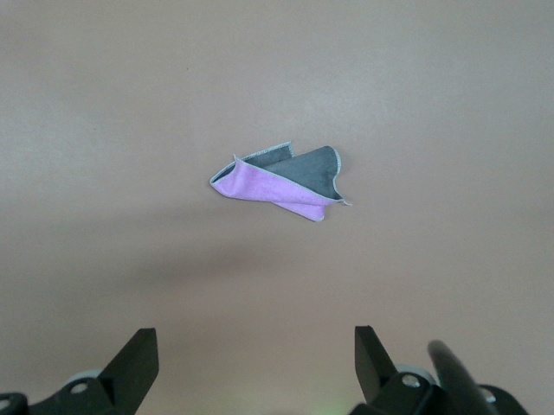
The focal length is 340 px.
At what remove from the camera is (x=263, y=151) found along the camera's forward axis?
581 mm

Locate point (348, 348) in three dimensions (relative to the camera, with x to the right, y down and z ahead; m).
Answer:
(0.134, 0.272, 0.647)

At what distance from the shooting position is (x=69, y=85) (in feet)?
1.844

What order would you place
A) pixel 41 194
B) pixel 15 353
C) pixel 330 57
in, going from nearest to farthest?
pixel 330 57
pixel 41 194
pixel 15 353

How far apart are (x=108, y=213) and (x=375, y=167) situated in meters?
0.482

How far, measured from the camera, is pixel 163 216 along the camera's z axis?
0.602m

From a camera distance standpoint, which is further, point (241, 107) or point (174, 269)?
point (174, 269)

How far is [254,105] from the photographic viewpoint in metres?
0.570

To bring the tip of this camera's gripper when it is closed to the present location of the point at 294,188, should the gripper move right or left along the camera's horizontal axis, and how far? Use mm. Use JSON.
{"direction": "right", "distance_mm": 37}

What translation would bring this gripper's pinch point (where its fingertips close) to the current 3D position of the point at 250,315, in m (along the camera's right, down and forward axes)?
(-0.043, 0.142, 0.470)

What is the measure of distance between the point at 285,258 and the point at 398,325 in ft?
0.841

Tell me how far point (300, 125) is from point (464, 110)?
282 mm

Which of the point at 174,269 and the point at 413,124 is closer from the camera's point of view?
the point at 413,124

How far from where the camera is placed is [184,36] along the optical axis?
1.805 ft

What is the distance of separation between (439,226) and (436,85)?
246 millimetres

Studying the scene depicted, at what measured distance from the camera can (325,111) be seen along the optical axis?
1.873ft

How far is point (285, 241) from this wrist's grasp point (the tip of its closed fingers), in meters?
0.447

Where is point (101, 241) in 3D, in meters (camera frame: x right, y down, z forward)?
(-0.324, 0.060, 0.608)

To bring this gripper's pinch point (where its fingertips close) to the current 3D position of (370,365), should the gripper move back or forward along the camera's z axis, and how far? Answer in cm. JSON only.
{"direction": "back", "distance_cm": 4.3}

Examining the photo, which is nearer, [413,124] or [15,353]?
[413,124]

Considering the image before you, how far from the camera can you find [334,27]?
0.547 meters

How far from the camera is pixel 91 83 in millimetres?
562

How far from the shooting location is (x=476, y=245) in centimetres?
61.2

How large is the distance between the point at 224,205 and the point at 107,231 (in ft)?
0.719

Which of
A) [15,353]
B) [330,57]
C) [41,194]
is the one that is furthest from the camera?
[15,353]

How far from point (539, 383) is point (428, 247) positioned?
1.217 feet

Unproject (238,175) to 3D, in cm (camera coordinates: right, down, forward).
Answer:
(-6.9, -5.5, 56.5)
